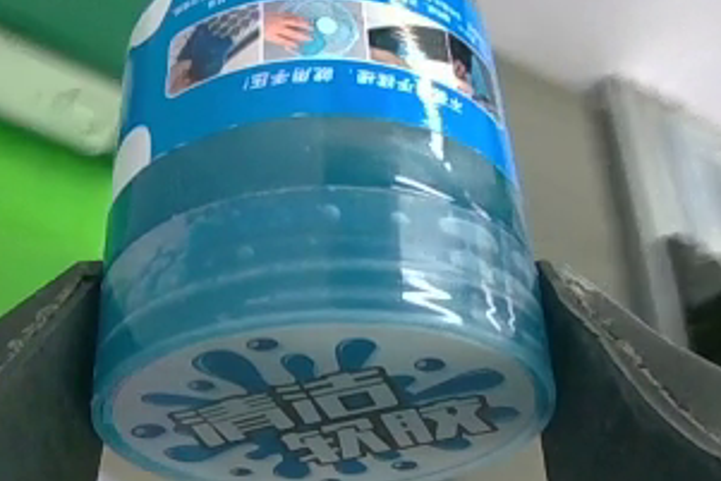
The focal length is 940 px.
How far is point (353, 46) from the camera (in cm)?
12.7
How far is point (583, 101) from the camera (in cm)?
85.5
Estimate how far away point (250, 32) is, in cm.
12.9
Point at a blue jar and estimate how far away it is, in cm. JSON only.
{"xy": [322, 319], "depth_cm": 10.4}
